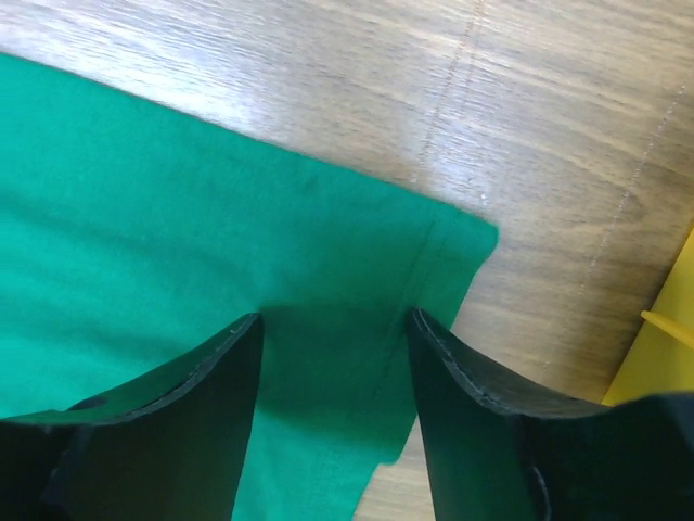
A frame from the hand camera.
1. I want to know how far point <76, 26> is from the camera.
around 12.5 cm
2. Which one is more distant from the lens: point <641, 316> or point <90, 55>?
point <641, 316>
3. Do you think point <357, 45> or point <30, 363> is closer to the camera?
point <357, 45>
4. Point <172, 278> vs point <603, 66>, which is nearer the lens?
point <603, 66>
